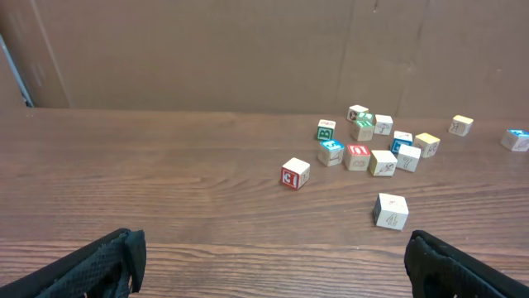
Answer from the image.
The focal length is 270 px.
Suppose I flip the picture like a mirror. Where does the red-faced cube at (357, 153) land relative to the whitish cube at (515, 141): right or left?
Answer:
right
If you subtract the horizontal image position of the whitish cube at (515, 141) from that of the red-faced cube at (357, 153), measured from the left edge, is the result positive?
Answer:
no
